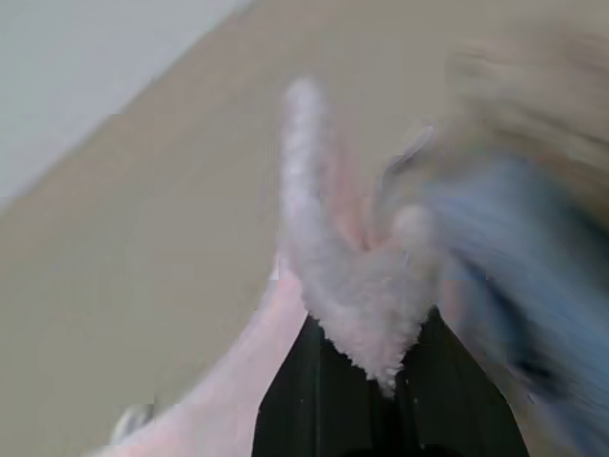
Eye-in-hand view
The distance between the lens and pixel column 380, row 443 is 6.2 cm.
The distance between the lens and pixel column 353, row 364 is 6.8 cm.
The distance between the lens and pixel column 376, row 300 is 7.2 cm.
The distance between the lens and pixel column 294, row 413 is 6.3 cm.
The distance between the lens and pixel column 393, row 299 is 7.2 cm.
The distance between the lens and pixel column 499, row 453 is 6.0 cm.
